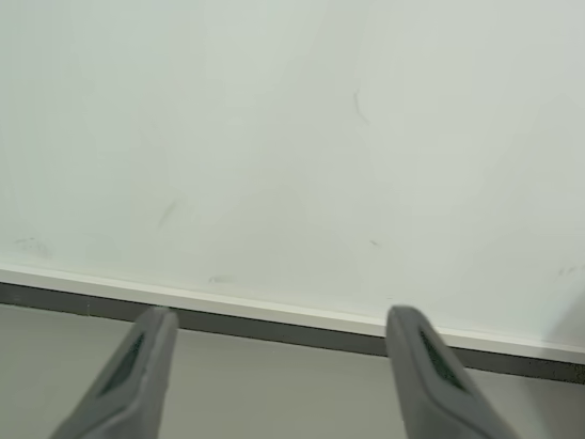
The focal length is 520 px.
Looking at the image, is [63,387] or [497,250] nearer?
[63,387]

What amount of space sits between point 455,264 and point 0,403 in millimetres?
624

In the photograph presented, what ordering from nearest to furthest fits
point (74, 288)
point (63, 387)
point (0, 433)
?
1. point (0, 433)
2. point (63, 387)
3. point (74, 288)

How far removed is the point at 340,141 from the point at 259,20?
0.163 meters

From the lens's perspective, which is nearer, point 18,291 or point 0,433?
point 0,433

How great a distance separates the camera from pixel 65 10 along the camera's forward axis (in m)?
0.560

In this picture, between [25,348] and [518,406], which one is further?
[518,406]

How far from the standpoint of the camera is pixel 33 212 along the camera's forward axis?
2.213 feet

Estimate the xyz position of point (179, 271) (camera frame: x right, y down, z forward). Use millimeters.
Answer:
(-160, 75, 730)

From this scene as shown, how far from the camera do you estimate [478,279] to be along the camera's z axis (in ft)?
2.470

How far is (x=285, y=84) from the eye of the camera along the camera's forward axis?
0.608 m

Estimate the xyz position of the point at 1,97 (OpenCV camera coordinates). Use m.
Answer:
(-0.336, -0.141, 0.600)

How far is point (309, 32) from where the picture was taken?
1.910ft

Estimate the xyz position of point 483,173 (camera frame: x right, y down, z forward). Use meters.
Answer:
(0.238, -0.056, 0.671)

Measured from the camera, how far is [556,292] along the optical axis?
76.9 centimetres

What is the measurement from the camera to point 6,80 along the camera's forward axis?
1.940 feet

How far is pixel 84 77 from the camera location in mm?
594

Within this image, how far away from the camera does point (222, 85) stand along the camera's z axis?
60.7 cm

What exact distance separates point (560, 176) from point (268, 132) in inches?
14.65

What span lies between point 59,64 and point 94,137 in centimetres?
8.8

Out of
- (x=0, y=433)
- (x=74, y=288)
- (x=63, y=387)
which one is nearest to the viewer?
(x=0, y=433)

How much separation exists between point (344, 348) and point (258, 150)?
350 millimetres

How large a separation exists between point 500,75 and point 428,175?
0.136 metres
